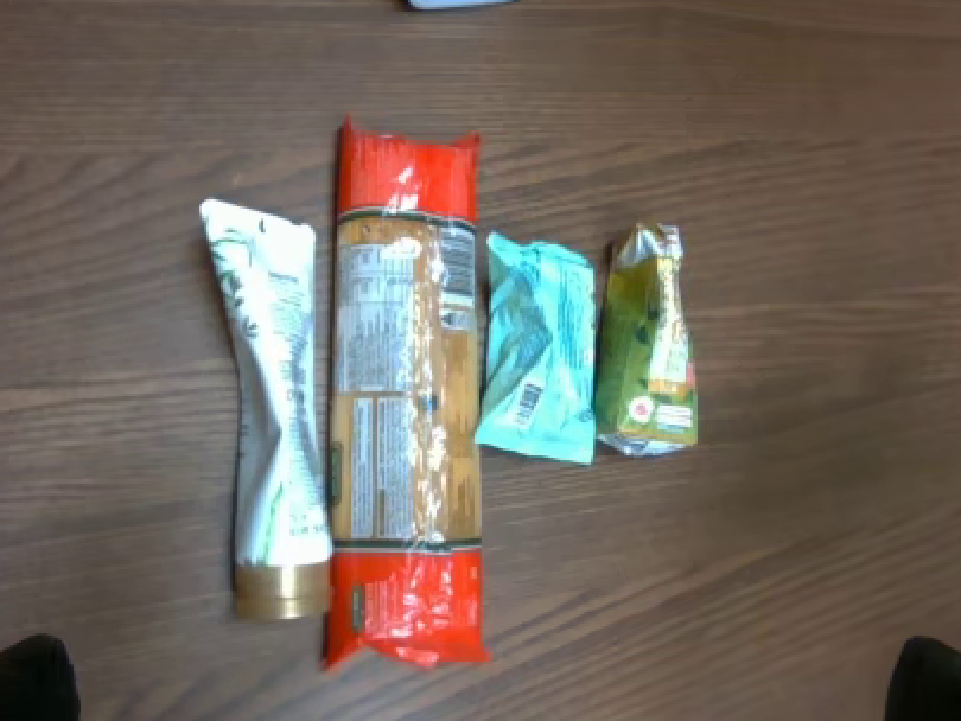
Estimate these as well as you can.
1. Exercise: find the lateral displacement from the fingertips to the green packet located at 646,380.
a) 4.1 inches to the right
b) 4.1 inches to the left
a
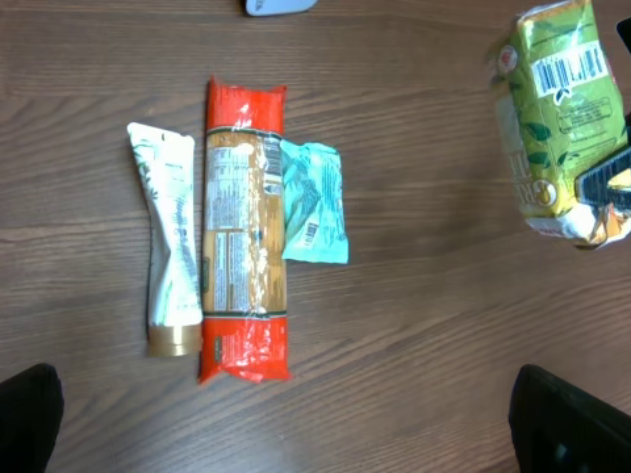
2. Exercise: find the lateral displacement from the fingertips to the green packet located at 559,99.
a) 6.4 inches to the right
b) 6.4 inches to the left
a
